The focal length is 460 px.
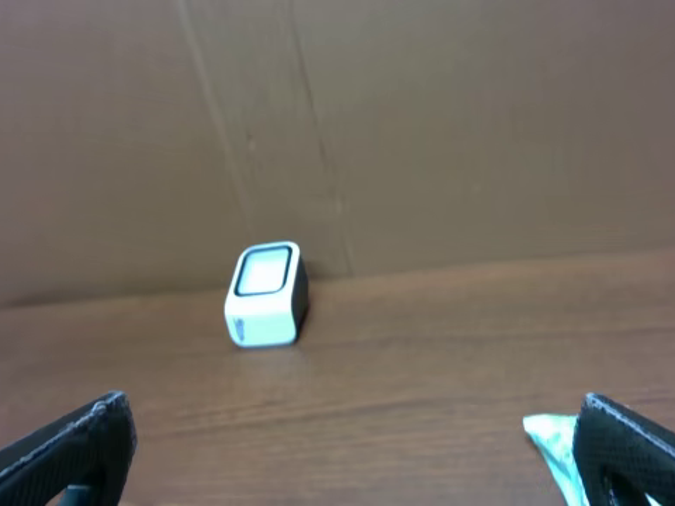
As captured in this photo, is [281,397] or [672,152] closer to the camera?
[281,397]

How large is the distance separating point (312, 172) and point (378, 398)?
0.33 meters

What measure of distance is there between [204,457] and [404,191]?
0.41m

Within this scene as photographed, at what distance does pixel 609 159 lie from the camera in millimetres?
556

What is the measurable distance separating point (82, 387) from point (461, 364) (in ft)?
1.58

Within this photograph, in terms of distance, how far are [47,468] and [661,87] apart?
2.123 ft

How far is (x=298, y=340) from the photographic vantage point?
0.58 m

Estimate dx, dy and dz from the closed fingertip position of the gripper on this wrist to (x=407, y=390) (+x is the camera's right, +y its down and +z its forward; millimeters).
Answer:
(69, 105, 368)

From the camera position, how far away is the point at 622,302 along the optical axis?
50.5cm

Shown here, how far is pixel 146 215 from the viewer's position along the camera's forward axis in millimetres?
743

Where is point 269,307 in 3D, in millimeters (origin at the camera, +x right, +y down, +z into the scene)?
(-83, 66, 561)

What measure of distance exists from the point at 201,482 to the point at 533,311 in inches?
15.64

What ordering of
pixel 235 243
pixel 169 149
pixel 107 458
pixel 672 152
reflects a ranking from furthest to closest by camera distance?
pixel 235 243, pixel 169 149, pixel 672 152, pixel 107 458

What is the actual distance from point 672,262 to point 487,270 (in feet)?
0.74

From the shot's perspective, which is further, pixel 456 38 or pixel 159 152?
pixel 159 152

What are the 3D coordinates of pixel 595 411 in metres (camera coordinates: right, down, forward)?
(0.050, 0.030, 0.086)

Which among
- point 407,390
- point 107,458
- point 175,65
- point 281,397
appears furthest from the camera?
point 175,65

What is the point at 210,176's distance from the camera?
2.250 feet

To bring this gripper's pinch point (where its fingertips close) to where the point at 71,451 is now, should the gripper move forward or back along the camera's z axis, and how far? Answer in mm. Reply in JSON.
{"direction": "back", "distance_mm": 18}

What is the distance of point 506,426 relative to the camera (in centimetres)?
39.6

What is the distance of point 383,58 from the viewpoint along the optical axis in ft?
1.83

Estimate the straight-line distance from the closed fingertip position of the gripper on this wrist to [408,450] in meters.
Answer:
0.34

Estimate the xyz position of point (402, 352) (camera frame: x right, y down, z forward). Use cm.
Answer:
(7.5, 11.3, 51.7)

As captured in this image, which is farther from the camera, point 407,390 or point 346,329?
point 346,329

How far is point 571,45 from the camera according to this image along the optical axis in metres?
0.51

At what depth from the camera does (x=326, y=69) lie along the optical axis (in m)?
0.58

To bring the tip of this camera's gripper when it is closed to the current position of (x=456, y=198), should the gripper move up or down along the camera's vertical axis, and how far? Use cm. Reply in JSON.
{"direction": "up", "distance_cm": 10.9}
